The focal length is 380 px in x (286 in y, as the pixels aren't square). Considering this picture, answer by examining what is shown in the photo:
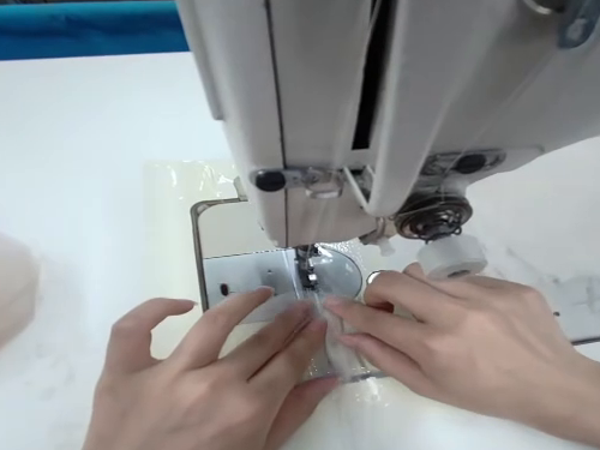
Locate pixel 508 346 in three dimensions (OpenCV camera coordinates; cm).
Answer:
(9.2, 6.8, 15.1)

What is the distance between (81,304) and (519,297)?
0.250 metres

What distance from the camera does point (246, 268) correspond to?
0.250 m

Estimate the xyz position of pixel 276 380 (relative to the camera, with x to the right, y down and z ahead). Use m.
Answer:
(-0.012, 0.092, 0.159)

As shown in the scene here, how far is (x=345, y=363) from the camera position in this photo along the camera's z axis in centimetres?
19.7

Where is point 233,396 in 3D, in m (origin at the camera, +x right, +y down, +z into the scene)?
(-0.028, 0.091, 0.141)

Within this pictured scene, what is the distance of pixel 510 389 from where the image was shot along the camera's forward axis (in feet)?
0.484

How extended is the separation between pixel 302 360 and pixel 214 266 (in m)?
0.107

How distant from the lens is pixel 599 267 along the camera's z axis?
246 mm

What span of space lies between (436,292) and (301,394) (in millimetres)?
94

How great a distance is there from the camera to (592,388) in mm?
148

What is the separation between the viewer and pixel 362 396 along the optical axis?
18.4 centimetres

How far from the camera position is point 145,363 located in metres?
0.156

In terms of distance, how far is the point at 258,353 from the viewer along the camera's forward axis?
0.573 feet

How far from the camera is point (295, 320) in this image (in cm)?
20.9

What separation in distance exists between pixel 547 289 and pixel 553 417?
118 millimetres
